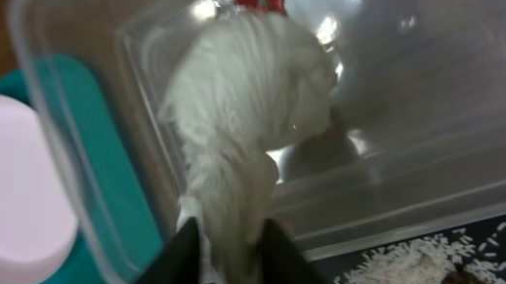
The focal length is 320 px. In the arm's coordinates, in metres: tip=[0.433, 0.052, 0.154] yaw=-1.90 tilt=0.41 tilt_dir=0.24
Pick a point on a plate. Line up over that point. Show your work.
Plate: pixel (3, 222)
Going straight down, the gripper lands at: (229, 235)
Offset right in the image ≈ -0.276 m
Offset up in the image ≈ -0.091 m, after correcting for the viewing angle (in raw pixels, the point is above the landing spot)
Image right, in the arm's axes = (cos(yaw), sin(yaw)) = (cos(-1.90), sin(-1.90)) = (-0.323, -0.946)
Image up, in the arm's axes = (-sin(yaw), cos(yaw)) = (0.946, -0.323)
Move = offset right * image right + offset up * image up = -0.276 * (-0.323, -0.946) + (-0.091) * (0.946, -0.323) = (0.003, 0.290) m
Target = tip + move = (0.433, 0.052) + (0.003, 0.290) = (0.436, 0.342) m
Length of the move = sqrt(0.003^2 + 0.290^2) = 0.290 m
Lined up before the move (within 0.02 m)? 0.290 >= 0.02, so no
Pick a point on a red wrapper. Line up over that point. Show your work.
Red wrapper: pixel (262, 2)
Going straight down, the gripper lands at: (229, 235)
Offset right in the image ≈ -0.013 m, after correcting for the viewing angle (in raw pixels, the point is right of the landing spot)
Offset up in the image ≈ 0.111 m
Image right, in the arm's axes = (cos(yaw), sin(yaw)) = (cos(-1.90), sin(-1.90)) = (-0.323, -0.946)
Image up, in the arm's axes = (-sin(yaw), cos(yaw)) = (0.946, -0.323)
Move = offset right * image right + offset up * image up = -0.013 * (-0.323, -0.946) + 0.111 * (0.946, -0.323) = (0.109, -0.024) m
Target = tip + move = (0.433, 0.052) + (0.109, -0.024) = (0.542, 0.028) m
Length of the move = sqrt(0.109^2 + (-0.024)^2) = 0.112 m
Lined up before the move (within 0.02 m)? 0.112 >= 0.02, so no
